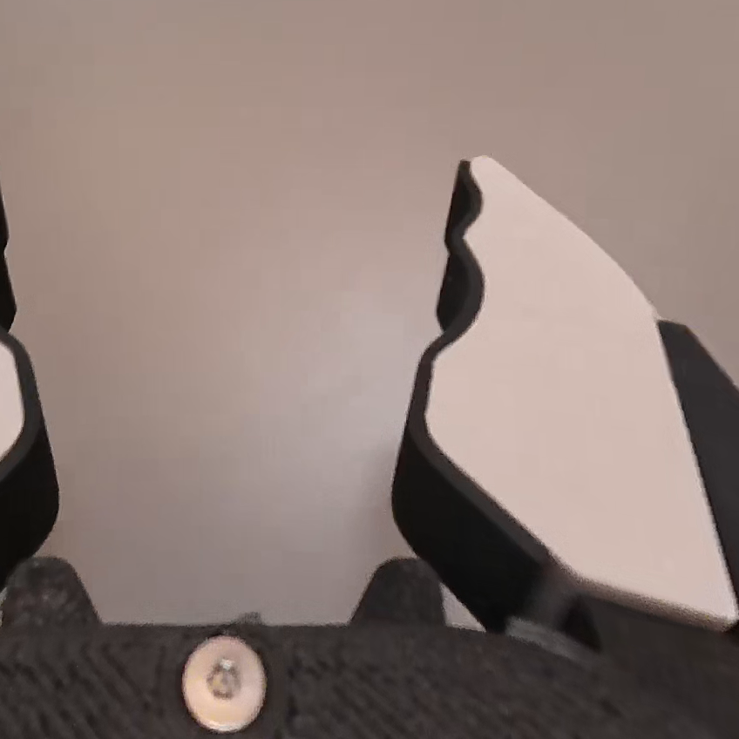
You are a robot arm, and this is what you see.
I want to know how far the spot at pixel (295, 642) is from the camera. [millimeters] about 59 millimeters
which is deeper the spot at pixel (680, 201) or the spot at pixel (289, 417) the spot at pixel (680, 201)
The spot at pixel (476, 55) or the spot at pixel (666, 384), which one's closer? the spot at pixel (666, 384)
What is the depth value of the spot at pixel (632, 266) in millimeters? about 247 millimeters
What's the camera depth reading for the spot at pixel (82, 260) in millimeters? about 231 millimeters
